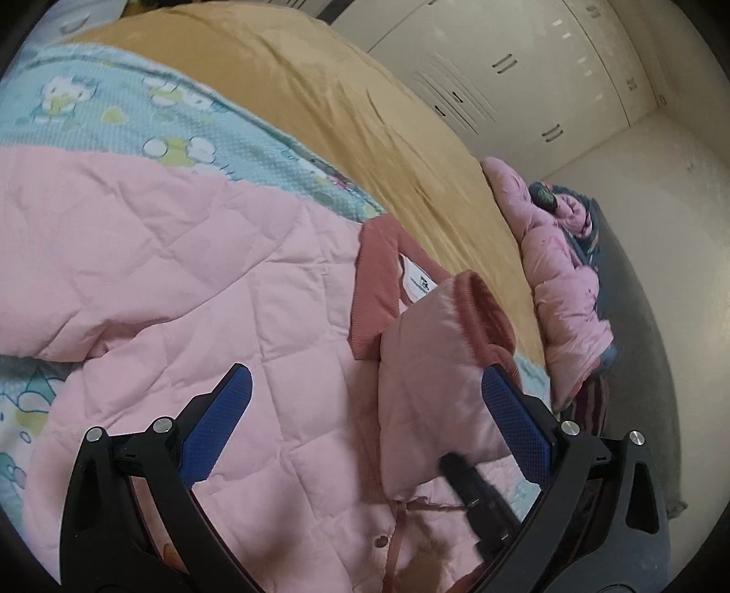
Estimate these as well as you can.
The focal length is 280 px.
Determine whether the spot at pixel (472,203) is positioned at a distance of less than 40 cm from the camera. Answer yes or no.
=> No.
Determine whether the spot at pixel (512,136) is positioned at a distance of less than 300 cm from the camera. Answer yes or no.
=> Yes.
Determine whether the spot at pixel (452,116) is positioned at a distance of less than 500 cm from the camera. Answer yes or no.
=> Yes.
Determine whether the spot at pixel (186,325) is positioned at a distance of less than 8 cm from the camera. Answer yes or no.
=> No.
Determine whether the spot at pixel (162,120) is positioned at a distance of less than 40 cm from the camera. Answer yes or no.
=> Yes.
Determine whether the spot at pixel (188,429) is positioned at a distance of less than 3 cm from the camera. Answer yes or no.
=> No.
